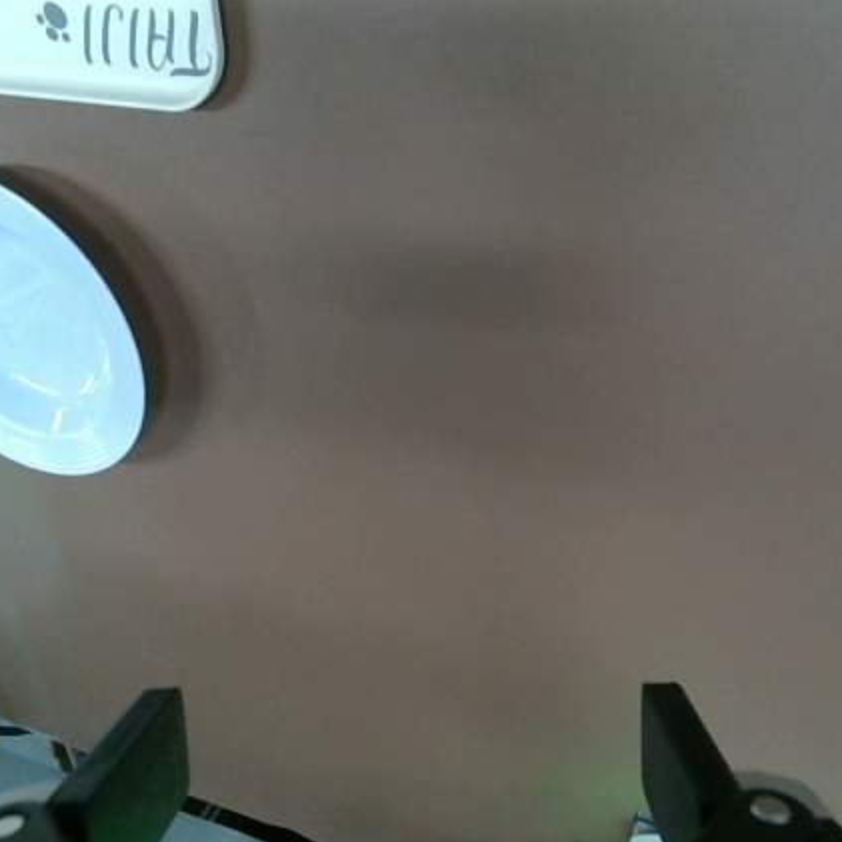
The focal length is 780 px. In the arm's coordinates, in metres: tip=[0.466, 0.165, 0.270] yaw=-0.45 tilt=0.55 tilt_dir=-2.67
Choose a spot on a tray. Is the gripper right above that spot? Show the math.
Tray: at (73, 17)
Spot straight below the gripper: (626, 265)
Gap right in the image ≈ -0.300 m
Gap up in the image ≈ 0.107 m
Image right, in the arm's axes = (cos(yaw), sin(yaw)) = (cos(-0.45), sin(-0.45)) = (0.900, -0.435)
Image up, in the arm's axes = (-sin(yaw), cos(yaw)) = (0.435, 0.900)
Move = gap right · image right + gap up · image up = -0.300 · (0.900, -0.435) + 0.107 · (0.435, 0.900) = (-0.223, 0.227) m
New position = tip + move = (0.466, 0.165) + (-0.223, 0.227) = (0.243, 0.392) m
Distance to move = √((-0.223)² + 0.227²) = 0.318 m
Lined up (within 0.02 m)? 0.318 ≥ 0.02, so no
